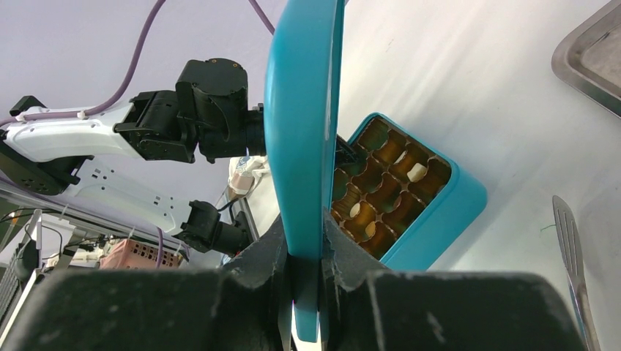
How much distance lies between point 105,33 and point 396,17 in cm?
65.2

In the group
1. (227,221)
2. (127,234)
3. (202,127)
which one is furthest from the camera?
(127,234)

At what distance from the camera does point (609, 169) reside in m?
0.24

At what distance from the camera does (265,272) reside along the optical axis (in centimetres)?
7.4

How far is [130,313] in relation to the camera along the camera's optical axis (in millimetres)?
32

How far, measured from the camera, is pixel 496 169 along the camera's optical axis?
0.31 meters

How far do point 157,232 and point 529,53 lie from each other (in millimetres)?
977

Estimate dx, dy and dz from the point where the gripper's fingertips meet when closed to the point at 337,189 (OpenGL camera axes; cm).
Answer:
(4.2, -0.1, -28.7)

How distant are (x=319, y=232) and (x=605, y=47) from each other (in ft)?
1.16

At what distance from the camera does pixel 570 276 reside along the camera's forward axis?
23.1cm

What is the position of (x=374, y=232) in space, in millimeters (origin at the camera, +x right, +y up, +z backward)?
(75, -64, -363)

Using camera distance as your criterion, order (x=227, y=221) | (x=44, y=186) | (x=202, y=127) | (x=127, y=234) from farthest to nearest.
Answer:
1. (x=127, y=234)
2. (x=227, y=221)
3. (x=44, y=186)
4. (x=202, y=127)

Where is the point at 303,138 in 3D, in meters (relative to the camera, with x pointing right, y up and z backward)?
(-0.001, 0.007, -0.062)

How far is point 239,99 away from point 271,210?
14.92 inches

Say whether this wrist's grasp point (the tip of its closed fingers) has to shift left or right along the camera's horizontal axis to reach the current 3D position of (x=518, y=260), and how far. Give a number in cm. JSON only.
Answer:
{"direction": "right", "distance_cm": 17.7}

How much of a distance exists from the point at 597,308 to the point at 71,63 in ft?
3.19

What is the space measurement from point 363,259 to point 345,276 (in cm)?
1.7

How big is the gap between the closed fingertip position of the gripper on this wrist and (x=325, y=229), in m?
0.04

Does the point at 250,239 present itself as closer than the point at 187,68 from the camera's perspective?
No

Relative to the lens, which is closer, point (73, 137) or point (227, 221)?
point (73, 137)

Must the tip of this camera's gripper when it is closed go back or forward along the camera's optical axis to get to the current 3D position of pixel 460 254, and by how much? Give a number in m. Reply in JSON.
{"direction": "forward", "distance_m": 0.155}

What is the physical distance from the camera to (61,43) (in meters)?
0.71

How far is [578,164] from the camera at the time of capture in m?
0.26

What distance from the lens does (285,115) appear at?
0.06 metres

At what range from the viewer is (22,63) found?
700 mm

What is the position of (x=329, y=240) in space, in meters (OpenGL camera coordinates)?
(0.007, -0.020, -0.099)

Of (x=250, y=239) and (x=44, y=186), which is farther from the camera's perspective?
(x=250, y=239)
